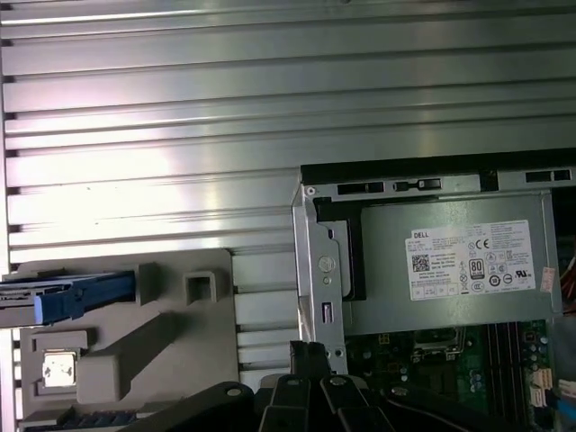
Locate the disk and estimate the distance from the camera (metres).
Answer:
[76,298], 0.237 metres

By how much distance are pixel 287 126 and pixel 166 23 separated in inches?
6.76

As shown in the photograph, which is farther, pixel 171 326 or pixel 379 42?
pixel 379 42

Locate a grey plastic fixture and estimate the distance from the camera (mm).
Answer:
(172, 346), 360 mm

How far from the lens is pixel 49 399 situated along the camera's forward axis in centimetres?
34.3

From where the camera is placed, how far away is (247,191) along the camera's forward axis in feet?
1.23

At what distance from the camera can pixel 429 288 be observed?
0.21m

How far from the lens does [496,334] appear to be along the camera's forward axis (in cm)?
34.9

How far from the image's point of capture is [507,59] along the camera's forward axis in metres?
0.39

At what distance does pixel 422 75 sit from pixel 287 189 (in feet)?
0.63

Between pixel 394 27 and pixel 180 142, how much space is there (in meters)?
0.26

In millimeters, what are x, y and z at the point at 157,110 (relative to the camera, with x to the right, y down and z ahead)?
(-138, -117, 376)

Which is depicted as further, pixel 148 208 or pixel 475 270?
pixel 148 208

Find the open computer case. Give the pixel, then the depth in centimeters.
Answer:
(315, 261), 19.8 centimeters

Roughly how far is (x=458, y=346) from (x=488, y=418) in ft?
0.95

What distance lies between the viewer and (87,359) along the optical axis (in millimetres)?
223

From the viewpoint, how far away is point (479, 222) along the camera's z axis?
0.707ft

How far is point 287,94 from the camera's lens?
37.9 centimetres

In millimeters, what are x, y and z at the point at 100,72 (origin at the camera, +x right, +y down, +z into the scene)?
(-201, -159, 377)

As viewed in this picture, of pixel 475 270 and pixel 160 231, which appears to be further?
pixel 160 231
